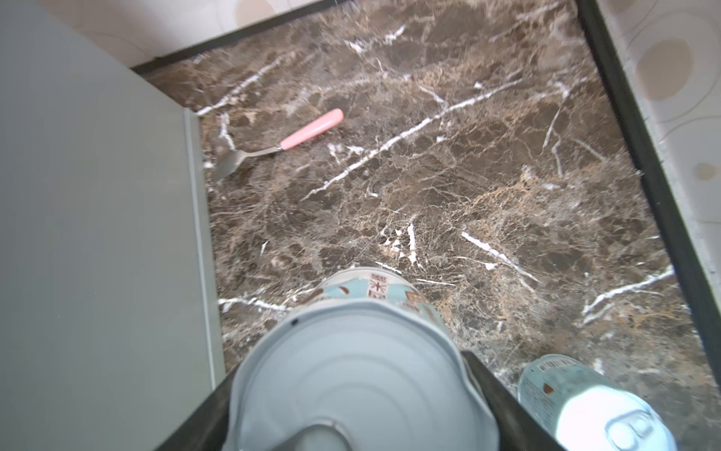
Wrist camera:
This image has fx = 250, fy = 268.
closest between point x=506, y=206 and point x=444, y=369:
Point x=444, y=369
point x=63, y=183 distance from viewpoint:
18.0 cm
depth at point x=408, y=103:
29.7 cm
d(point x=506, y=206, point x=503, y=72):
14.4 cm
